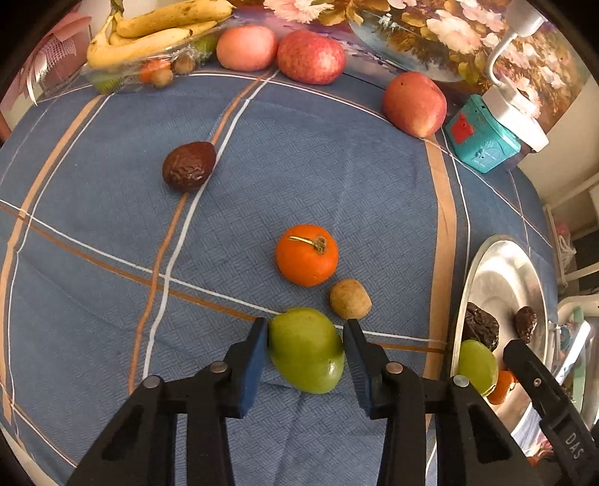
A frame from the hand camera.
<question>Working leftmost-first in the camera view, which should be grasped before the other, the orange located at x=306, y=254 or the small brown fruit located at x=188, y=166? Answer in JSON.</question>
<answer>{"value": "the small brown fruit"}</answer>
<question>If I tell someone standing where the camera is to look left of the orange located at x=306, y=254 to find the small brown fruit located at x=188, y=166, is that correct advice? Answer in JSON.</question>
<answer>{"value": "yes"}</answer>
